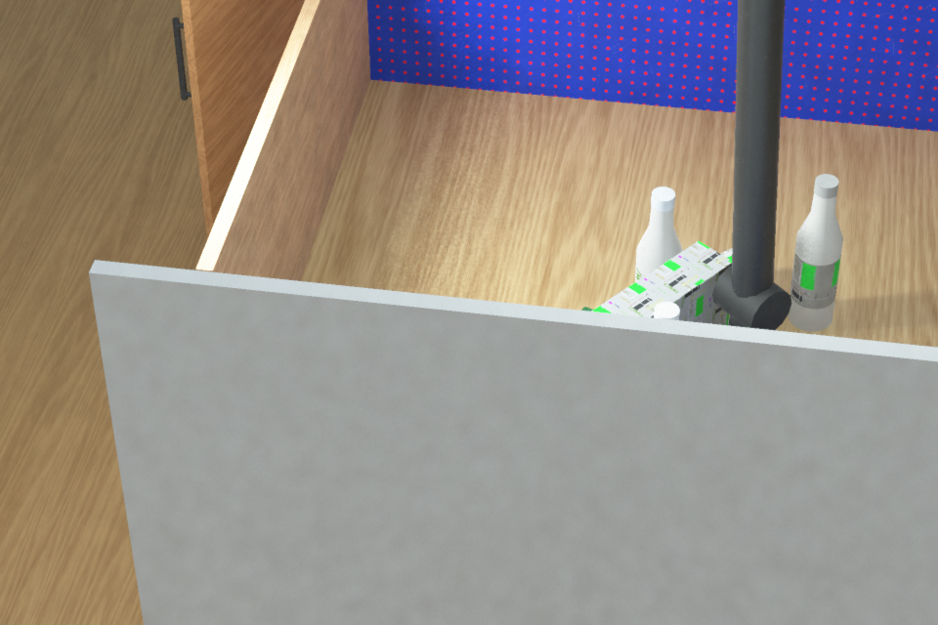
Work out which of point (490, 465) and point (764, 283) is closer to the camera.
point (490, 465)
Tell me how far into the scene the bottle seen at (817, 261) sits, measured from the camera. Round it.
about 2.9 m
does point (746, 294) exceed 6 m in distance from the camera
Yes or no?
no
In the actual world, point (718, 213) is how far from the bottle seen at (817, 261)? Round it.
about 0.3 m
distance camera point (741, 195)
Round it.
about 2.6 m
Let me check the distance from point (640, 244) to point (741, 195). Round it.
about 0.3 m
